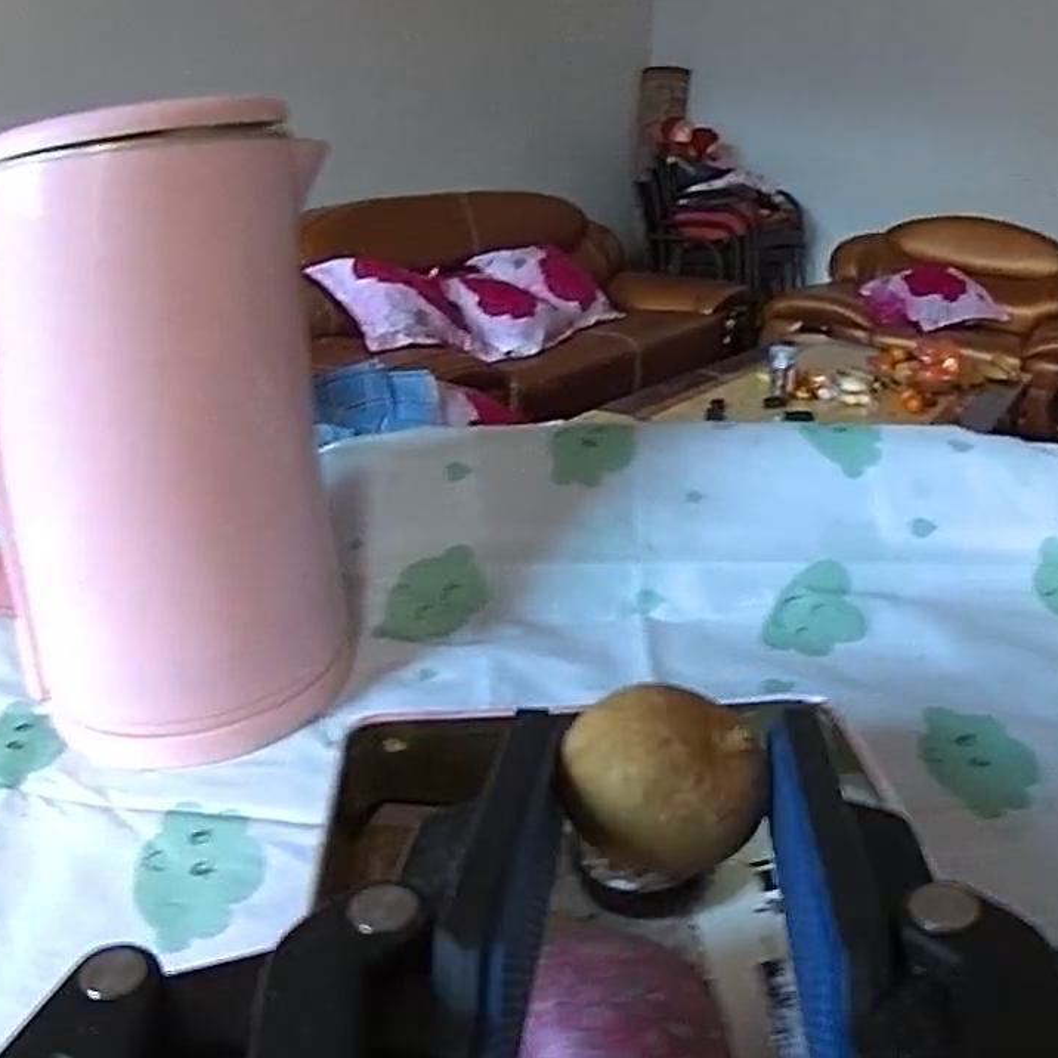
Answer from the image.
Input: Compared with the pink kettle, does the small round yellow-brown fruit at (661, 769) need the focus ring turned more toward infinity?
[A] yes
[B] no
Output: [B]
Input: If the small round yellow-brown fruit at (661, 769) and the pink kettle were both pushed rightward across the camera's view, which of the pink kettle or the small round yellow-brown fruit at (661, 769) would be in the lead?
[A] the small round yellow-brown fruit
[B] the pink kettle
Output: [A]
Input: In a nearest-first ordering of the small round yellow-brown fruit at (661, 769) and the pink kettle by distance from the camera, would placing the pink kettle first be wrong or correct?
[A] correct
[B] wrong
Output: [B]
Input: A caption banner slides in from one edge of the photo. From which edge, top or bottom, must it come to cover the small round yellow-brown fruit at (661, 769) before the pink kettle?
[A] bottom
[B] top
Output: [A]
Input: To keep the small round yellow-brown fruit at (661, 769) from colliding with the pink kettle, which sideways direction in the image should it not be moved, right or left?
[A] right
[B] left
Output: [B]
